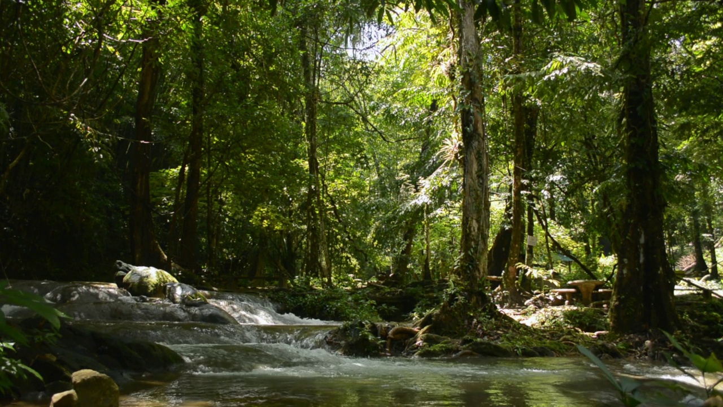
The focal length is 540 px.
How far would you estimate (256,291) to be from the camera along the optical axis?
13984mm

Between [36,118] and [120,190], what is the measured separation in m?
9.36

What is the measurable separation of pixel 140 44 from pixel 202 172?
23.6 feet

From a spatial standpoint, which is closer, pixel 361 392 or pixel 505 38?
pixel 361 392

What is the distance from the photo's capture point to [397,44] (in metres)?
13.7

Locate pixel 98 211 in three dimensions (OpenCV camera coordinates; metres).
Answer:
(-7.79, 0.23, 16.00)

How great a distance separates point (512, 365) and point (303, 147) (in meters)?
13.4

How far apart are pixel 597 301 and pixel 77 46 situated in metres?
10.8

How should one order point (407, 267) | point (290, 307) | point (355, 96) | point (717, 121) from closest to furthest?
point (717, 121) < point (290, 307) < point (355, 96) < point (407, 267)

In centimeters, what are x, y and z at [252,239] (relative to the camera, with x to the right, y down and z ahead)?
(-394, 131, 1952)

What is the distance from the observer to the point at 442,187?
13492 millimetres

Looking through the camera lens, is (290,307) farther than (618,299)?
Yes

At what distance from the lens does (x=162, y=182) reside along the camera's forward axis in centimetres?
1753

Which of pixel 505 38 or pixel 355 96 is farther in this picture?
pixel 355 96

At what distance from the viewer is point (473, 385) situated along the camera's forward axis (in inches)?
217

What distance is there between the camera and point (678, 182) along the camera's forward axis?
9.08 metres

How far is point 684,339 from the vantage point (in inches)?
286

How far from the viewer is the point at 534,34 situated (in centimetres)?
1282

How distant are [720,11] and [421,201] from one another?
695 cm

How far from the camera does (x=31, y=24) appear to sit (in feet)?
25.1

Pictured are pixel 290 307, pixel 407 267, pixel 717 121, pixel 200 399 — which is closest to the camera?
pixel 200 399

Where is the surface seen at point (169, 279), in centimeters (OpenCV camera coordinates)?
(-419, 166, 1182)

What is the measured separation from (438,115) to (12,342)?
10393 millimetres
